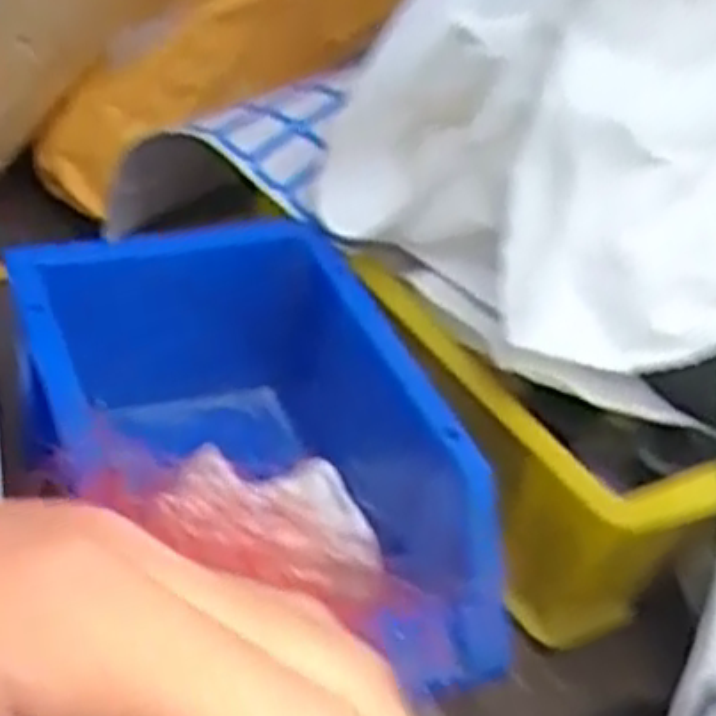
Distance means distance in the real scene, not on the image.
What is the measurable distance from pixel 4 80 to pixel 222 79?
10.4 centimetres

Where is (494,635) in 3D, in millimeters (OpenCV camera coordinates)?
(41, 85, 340)

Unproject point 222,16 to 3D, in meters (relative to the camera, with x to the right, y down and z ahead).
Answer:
(-0.062, -0.152, 0.510)

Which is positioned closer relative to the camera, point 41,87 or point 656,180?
point 656,180

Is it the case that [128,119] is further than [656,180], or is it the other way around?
[128,119]

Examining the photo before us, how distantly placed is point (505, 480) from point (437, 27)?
0.16m

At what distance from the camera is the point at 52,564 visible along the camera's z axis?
0.14 meters

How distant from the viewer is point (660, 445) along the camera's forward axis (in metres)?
0.39

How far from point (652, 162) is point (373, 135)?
10.8 cm

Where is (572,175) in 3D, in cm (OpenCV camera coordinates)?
(6.5, -5.6, 36.3)

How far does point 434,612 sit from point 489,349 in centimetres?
9.4

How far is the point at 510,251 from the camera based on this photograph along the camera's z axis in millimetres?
367

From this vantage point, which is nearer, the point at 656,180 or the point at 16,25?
the point at 656,180

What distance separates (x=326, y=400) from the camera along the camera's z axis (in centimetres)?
41.7

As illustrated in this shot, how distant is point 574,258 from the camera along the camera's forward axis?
37.2cm

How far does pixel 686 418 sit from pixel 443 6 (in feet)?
0.53

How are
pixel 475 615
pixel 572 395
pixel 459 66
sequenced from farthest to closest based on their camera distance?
pixel 459 66 → pixel 572 395 → pixel 475 615

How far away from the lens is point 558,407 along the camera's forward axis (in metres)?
0.38

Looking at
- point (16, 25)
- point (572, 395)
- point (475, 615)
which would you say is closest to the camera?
point (475, 615)

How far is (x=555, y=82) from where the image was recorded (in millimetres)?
360

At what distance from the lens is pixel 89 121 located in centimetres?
53.4

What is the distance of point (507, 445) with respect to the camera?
370 mm

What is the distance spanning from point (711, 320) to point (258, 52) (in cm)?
25.9
